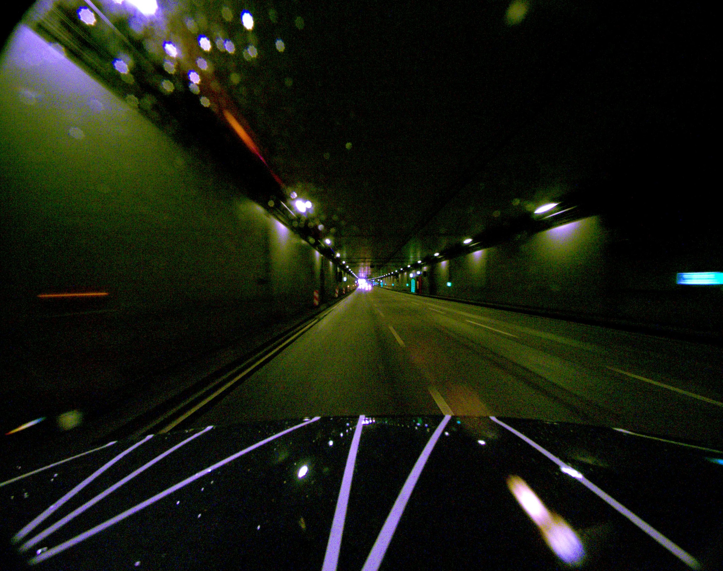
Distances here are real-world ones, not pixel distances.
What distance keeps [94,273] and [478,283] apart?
20773 millimetres

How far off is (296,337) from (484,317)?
10233 mm

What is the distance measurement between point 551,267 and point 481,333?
20.1 ft

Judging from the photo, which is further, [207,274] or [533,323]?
[533,323]

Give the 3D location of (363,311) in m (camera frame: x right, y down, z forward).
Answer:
(0.03, 1.56, 17.17)

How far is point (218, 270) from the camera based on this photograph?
20.2ft

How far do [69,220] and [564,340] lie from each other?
36.4 ft

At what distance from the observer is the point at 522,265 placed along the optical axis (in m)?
14.4

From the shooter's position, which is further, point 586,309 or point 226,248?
point 586,309

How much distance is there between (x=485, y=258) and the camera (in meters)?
18.9

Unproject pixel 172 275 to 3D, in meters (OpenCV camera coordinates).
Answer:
(-3.51, -0.24, 4.67)

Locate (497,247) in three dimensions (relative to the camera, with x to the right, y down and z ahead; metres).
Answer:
(9.09, -2.75, 17.21)

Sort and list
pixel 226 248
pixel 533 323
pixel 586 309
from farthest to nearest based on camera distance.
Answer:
pixel 533 323
pixel 586 309
pixel 226 248

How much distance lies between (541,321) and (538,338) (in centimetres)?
343

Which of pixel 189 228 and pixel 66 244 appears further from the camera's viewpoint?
pixel 189 228

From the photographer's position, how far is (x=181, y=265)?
492cm

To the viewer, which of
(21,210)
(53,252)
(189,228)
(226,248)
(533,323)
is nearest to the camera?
(21,210)

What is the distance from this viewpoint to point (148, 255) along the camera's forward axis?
13.6 feet

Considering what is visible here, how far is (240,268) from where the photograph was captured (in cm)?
724

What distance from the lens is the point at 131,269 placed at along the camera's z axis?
152 inches

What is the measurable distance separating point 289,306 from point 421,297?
2470 cm

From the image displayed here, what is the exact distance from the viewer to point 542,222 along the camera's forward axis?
1280 centimetres

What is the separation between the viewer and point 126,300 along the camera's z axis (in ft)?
12.4
